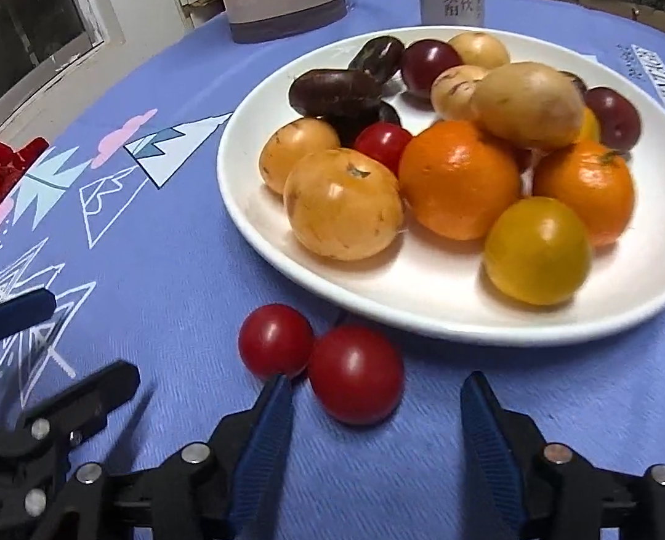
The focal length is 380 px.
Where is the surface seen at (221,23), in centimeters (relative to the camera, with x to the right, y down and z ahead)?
(-19.1, -40.0, 50.1)

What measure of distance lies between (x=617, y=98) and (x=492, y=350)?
0.509 ft

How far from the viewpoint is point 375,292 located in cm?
13.8

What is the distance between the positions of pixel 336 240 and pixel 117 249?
0.504ft

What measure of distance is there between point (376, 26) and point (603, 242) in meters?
0.360

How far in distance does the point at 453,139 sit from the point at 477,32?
142mm

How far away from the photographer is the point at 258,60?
34.7 centimetres

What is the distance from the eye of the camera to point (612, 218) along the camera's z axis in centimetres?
11.3

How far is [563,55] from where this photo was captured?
0.202 meters

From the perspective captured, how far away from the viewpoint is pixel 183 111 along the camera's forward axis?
1.002 ft

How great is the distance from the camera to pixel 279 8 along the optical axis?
0.369 metres

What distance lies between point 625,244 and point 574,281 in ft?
0.198

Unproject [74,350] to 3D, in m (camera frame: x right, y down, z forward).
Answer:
(-0.141, 0.041, 0.166)

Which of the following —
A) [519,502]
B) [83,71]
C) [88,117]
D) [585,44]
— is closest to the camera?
[519,502]

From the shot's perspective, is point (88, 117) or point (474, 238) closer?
point (474, 238)

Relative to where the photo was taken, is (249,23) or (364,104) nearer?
(364,104)

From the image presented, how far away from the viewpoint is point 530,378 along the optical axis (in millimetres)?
117

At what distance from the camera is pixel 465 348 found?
5.14 inches

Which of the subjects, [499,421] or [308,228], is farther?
[308,228]

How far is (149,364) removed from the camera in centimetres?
15.2

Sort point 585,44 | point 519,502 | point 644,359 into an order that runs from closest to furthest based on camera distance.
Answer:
1. point 519,502
2. point 644,359
3. point 585,44

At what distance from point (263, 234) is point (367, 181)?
4.2 centimetres

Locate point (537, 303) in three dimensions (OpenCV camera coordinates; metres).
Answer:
(0.068, 0.011, 0.112)
